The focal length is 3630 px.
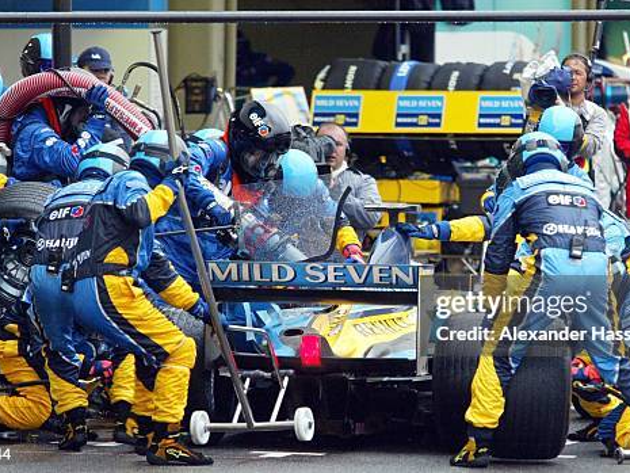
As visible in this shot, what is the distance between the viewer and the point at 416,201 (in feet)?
106

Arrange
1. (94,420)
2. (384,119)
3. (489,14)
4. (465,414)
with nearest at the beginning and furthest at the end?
(489,14), (465,414), (94,420), (384,119)

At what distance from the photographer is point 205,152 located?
20.1 meters

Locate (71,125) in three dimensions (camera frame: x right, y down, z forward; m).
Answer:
(-1.53, -0.70, 22.75)

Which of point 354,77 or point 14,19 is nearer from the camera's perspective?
point 14,19

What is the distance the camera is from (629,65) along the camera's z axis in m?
38.5

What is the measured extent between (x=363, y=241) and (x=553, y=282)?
17.4 ft

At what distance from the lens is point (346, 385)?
18.6 meters

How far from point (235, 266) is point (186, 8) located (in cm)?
2318

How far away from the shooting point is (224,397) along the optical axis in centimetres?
1894

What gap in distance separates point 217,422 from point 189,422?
222mm

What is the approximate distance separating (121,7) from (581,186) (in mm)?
18991

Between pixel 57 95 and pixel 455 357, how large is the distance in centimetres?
521

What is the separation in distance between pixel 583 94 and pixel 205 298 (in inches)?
297

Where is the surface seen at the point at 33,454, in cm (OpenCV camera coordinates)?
(-143, 111, 1840)

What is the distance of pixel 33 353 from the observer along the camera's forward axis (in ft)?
64.5

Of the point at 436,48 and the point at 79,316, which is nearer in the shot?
the point at 79,316

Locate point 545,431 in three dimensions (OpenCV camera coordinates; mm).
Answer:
(1120, 948, 17616)

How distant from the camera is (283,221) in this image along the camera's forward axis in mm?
19862

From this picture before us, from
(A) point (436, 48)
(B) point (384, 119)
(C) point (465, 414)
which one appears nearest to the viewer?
(C) point (465, 414)

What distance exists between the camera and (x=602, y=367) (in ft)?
56.5

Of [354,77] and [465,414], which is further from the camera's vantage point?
[354,77]

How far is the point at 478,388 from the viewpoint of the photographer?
17556 mm
